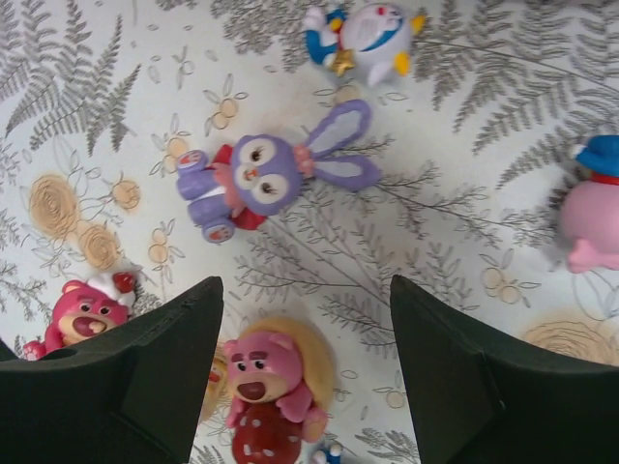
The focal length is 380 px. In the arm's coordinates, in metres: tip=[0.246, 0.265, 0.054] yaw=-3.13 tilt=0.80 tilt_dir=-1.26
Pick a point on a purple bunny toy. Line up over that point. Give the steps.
Purple bunny toy: at (254, 179)
Where the gripper would land: (332, 265)
Error right in the picture ~ -0.027 m
Error up in the picture ~ 0.041 m
Picture right, in the arm's axes = (cos(yaw), sin(yaw)) = (cos(-3.13), sin(-3.13)) = (-1.000, -0.012)
Picture up, in the arm's axes = (-sin(yaw), cos(yaw)) = (0.012, -1.000)
Move = error right * picture right + error up * picture up = -0.027 * (-1.000, -0.012) + 0.041 * (0.012, -1.000) = (0.027, -0.041) m
Target = tip + move = (0.246, 0.265) + (0.027, -0.041) = (0.273, 0.224) m
Length of the move = sqrt(0.027**2 + (-0.041)**2) = 0.049 m
Lined up before moving (within 0.02 m)? 0.049 >= 0.02, so no
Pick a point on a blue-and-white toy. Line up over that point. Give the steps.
Blue-and-white toy: at (368, 41)
Where the gripper would land: (332, 265)
Error right in the picture ~ 0.021 m
Error up in the picture ~ 0.093 m
Picture right, in the arm's axes = (cos(yaw), sin(yaw)) = (cos(-3.13), sin(-3.13)) = (-1.000, -0.012)
Picture up, in the arm's axes = (-sin(yaw), cos(yaw)) = (0.012, -1.000)
Move = error right * picture right + error up * picture up = 0.021 * (-1.000, -0.012) + 0.093 * (0.012, -1.000) = (-0.020, -0.093) m
Target = tip + move = (0.246, 0.265) + (-0.020, -0.093) = (0.226, 0.172) m
Length of the move = sqrt((-0.020)**2 + (-0.093)**2) = 0.095 m
Lined up before moving (within 0.02 m)? 0.095 >= 0.02, so no
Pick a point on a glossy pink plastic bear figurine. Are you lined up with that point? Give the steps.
Glossy pink plastic bear figurine: at (590, 212)
Where the gripper would land: (332, 265)
Error right in the picture ~ 0.100 m
Error up in the picture ~ 0.029 m
Picture right, in the arm's axes = (cos(yaw), sin(yaw)) = (cos(-3.13), sin(-3.13)) = (-1.000, -0.012)
Picture up, in the arm's axes = (-sin(yaw), cos(yaw)) = (0.012, -1.000)
Move = error right * picture right + error up * picture up = 0.100 * (-1.000, -0.012) + 0.029 * (0.012, -1.000) = (-0.100, -0.030) m
Target = tip + move = (0.246, 0.265) + (-0.100, -0.030) = (0.146, 0.235) m
Length of the move = sqrt((-0.100)**2 + (-0.030)**2) = 0.104 m
Lined up (within 0.02 m)? 0.104 >= 0.02, so no
